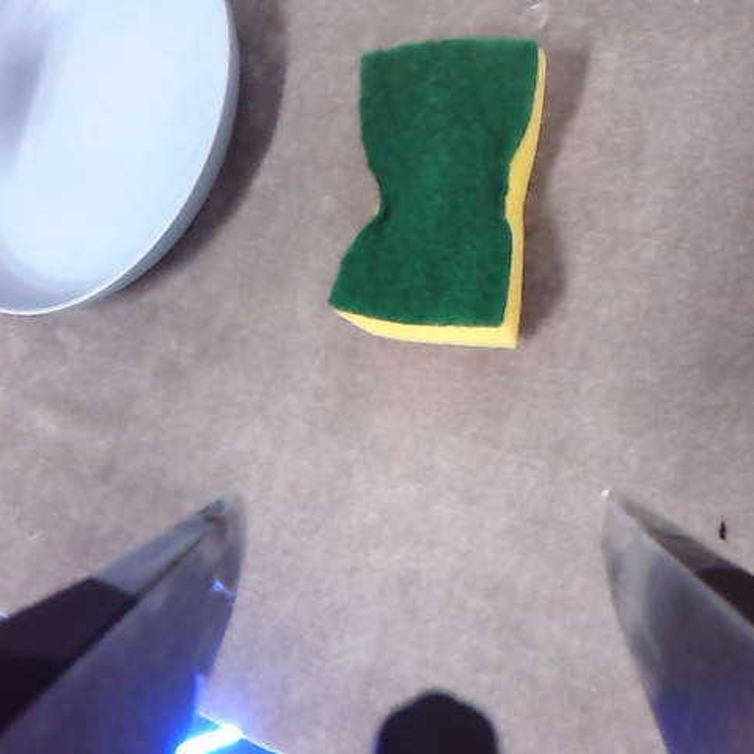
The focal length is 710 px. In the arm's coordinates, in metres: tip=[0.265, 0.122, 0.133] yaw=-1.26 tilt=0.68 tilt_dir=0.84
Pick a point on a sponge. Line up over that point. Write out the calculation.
Sponge: pixel (446, 190)
Where the gripper would land: (556, 518)
Gap right in the picture ≈ -0.025 m
Gap up in the picture ≈ 0.108 m
Picture right, in the arm's axes = (cos(yaw), sin(yaw)) = (cos(-1.26), sin(-1.26)) = (0.306, -0.952)
Picture up, in the arm's axes = (-sin(yaw), cos(yaw)) = (0.952, 0.306)
Move = gap right × picture right + gap up × picture up = -0.025 × (0.306, -0.952) + 0.108 × (0.952, 0.306) = (0.095, 0.057) m
New position = tip + move = (0.265, 0.122) + (0.095, 0.057) = (0.360, 0.179) m
Length of the move = √(0.095² + 0.057²) = 0.111 m
Already lined up (within 0.02 m)? 0.111 ≥ 0.02, so no
